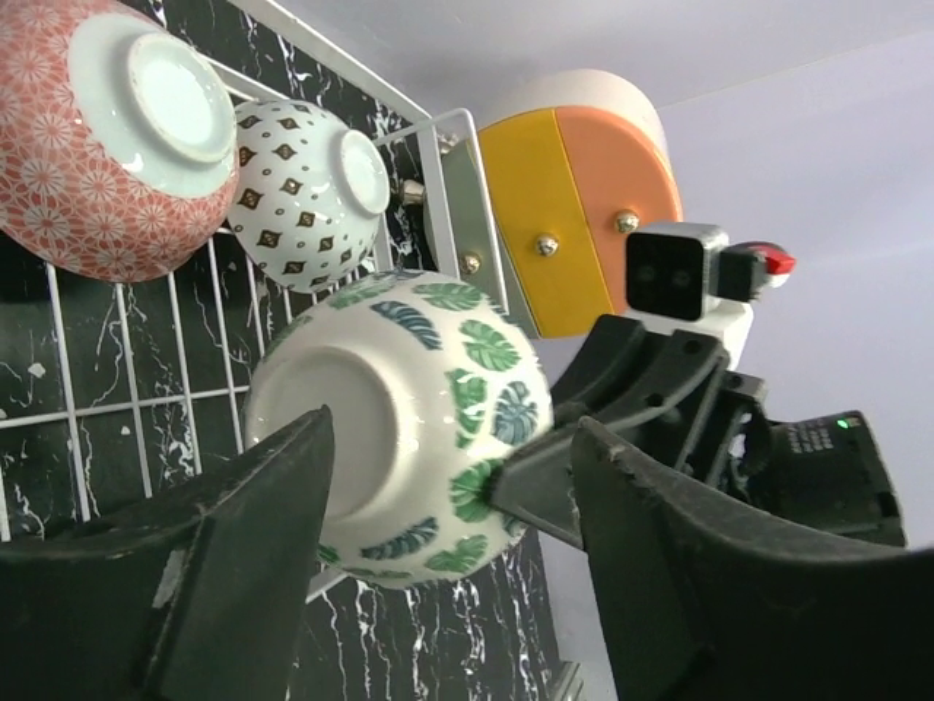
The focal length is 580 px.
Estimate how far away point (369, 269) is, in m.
0.506
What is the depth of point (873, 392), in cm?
66.6
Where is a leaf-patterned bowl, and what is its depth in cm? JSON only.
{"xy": [432, 386], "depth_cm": 17.3}
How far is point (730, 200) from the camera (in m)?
0.726
